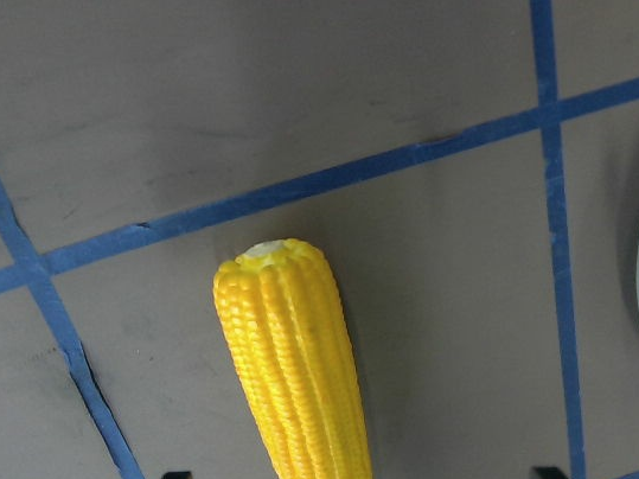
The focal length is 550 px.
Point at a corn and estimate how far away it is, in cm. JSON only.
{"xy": [278, 298], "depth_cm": 21.1}
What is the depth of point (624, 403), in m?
0.320
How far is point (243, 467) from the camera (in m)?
0.290
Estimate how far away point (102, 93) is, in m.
0.215
